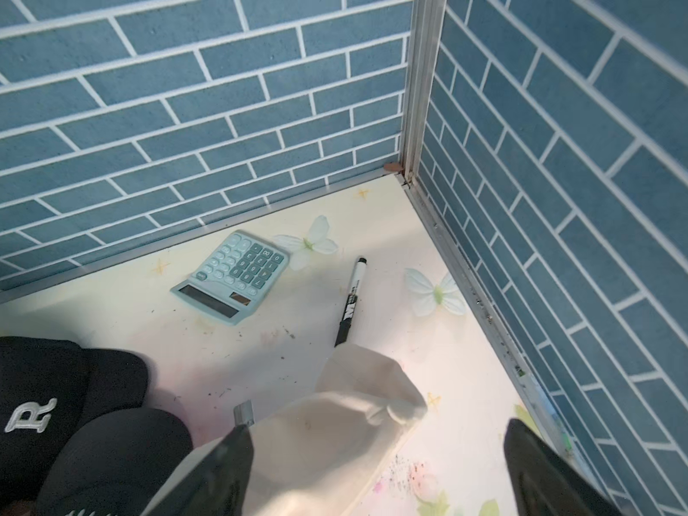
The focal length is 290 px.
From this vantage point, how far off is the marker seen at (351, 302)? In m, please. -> It's roughly 0.473 meters from the lens.
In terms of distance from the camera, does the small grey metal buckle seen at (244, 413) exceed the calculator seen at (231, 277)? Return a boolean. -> false
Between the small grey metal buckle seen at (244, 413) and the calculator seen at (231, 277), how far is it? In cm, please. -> Around 19.5 centimeters.
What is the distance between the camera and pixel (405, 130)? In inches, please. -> Looks like 21.9 inches.
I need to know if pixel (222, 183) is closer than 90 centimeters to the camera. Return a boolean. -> true
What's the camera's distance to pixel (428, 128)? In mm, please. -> It's about 542 millimeters away.
